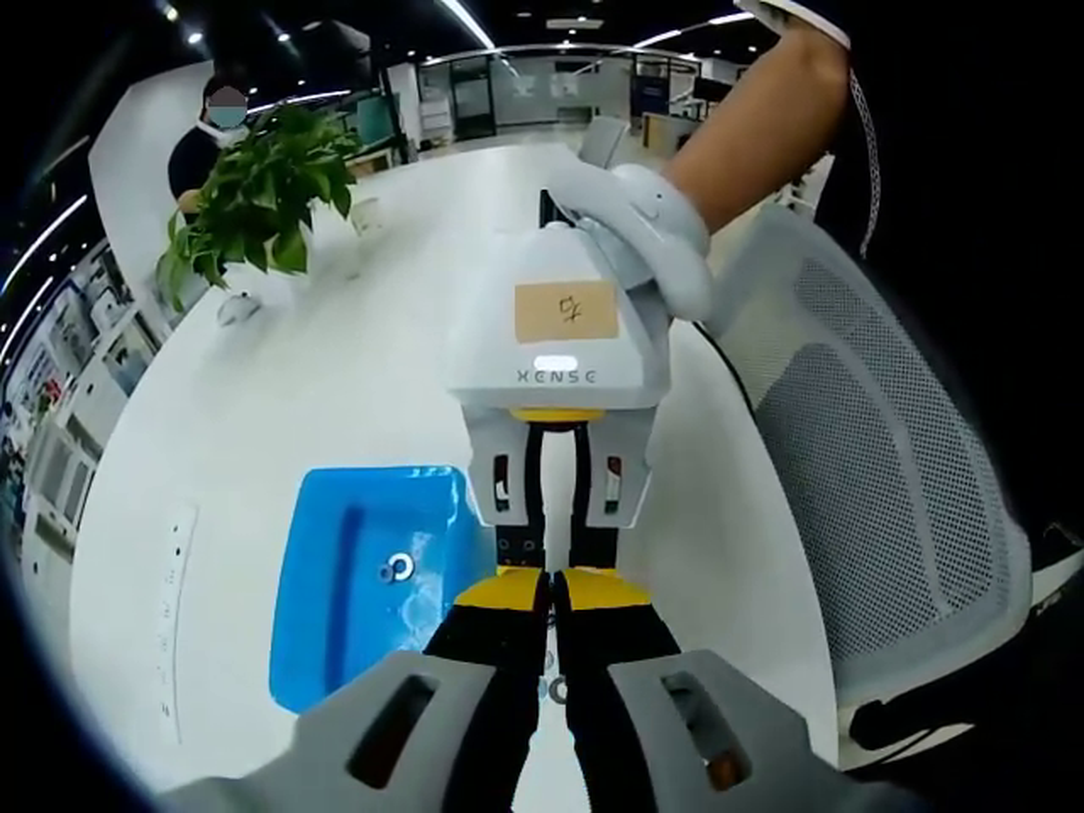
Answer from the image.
> If the robot picked up the blue container at x=344, y=617, would it need to carry it left or right to reach the tan label?
right
> In the wrist camera image, which vertical direction is the tan label from the blue container at x=344, y=617? Reply with down or up.
up
> From the camera's point of view, does the blue container at x=344, y=617 need to move closer or farther to get to the tan label?
closer
